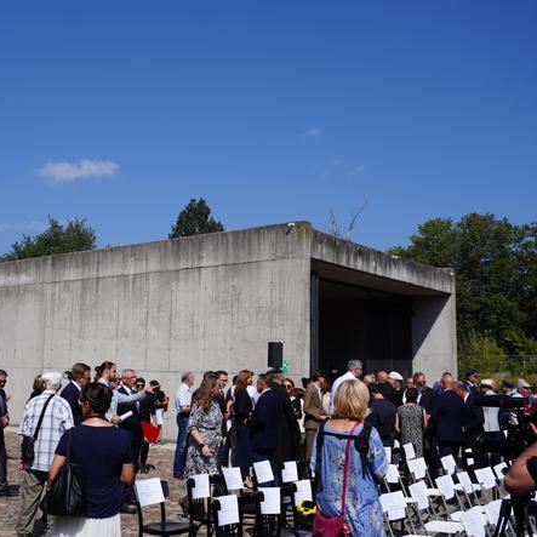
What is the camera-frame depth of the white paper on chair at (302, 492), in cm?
669.5
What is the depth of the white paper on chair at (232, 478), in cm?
678.1
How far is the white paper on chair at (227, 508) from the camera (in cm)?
573.4
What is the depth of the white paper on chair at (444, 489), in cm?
713.7
